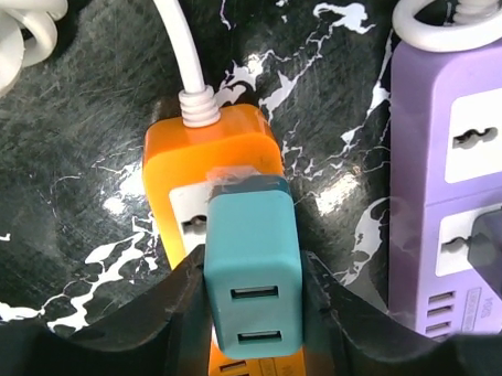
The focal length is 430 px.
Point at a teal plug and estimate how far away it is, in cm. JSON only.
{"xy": [252, 258], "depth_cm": 11.2}
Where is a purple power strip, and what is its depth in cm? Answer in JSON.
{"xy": [433, 304], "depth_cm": 19.9}
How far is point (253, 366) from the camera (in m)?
0.20
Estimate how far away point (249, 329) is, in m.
0.12
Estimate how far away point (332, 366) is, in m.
0.08
